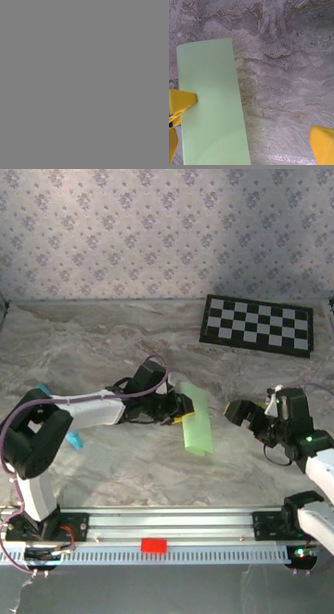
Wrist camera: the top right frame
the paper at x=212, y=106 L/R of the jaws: left
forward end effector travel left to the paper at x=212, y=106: 8.6 centimetres
